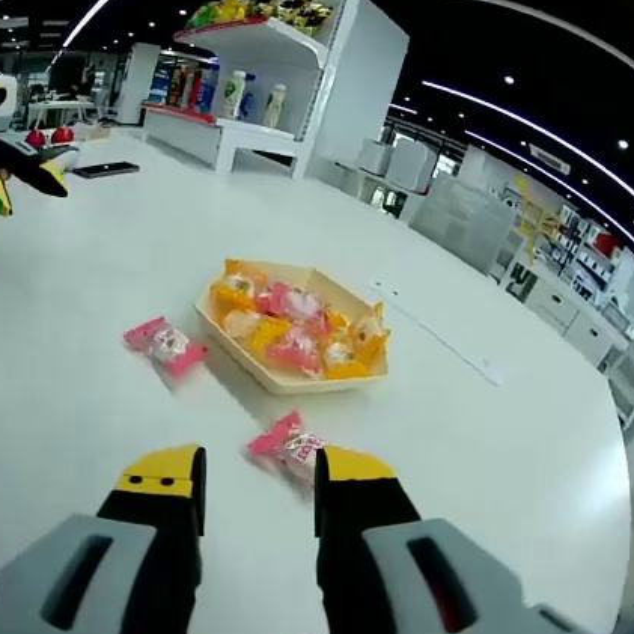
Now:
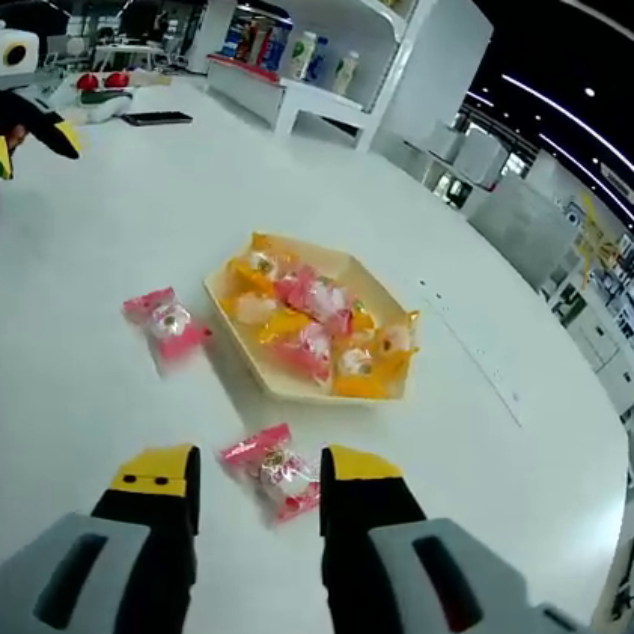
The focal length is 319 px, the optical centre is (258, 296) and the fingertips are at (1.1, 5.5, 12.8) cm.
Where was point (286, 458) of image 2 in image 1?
[305, 440]
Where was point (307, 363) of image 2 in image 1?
[299, 360]
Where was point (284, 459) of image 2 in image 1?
[304, 441]
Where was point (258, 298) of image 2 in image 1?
[243, 314]
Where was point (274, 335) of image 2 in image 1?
[266, 341]
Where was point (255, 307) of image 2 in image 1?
[242, 322]
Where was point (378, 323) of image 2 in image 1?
[349, 320]
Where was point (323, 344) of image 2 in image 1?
[308, 342]
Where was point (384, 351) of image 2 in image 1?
[361, 341]
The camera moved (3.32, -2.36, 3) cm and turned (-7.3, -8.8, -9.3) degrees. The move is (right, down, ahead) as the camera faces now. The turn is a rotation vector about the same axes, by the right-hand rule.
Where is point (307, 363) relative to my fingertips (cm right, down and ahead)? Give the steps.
Same point in image 1: (299, 360)
Lens distortion: small
With the camera's turn undone = (299, 360) rotated by (7.3, 8.8, 9.3) degrees = (341, 330)
Shift in x = 341 - 307 = 34 px
Pixels from centre = 341 - 258 = 83 px
Depth = (focal length * move right - pixels from centre * move ahead) / shift = (319 * 3.32 - 83 * 3) / 34 = (1059.08 - 249) / 34 = 810.08 / 34 = 23.8 cm
Right of the camera ~ 3.8 cm
Down from the camera ~ 5.2 cm
From the fingertips = (right, down, depth) - fingertips = (3.8, 5.2, 23.8) - (1.1, 5.5, 12.8) = (2.7, -0.3, 11.0) cm
Is that point where the fingertips would close? no
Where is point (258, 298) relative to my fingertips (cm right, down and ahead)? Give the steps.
Same point in image 1: (243, 314)
Lens distortion: small
With the camera's turn undone = (243, 314) rotated by (7.3, 8.8, 9.3) degrees = (293, 275)
Shift in x = 293 - 258 = 35 px
Pixels from centre = 293 - 258 = 35 px
Depth = (focal length * move right - pixels from centre * move ahead) / shift = (319 * 3.32 - 35 * 3) / 35 = (1059.08 - 105) / 35 = 954.08 / 35 = 27.3 cm
Right of the camera = (x - centre x) * depth / focal length = (258 - 258) * 27.3 / 319 = 0.0 cm
Down from the camera = (y - centre y) * depth / focal length = (298 - 296) * 27.3 / 319 = 0.2 cm
From the fingertips = (right, down, depth) - fingertips = (0.0, 0.2, 27.3) - (1.1, 5.5, 12.8) = (-1.1, -5.3, 14.5) cm
Is that point where the fingertips would close? no
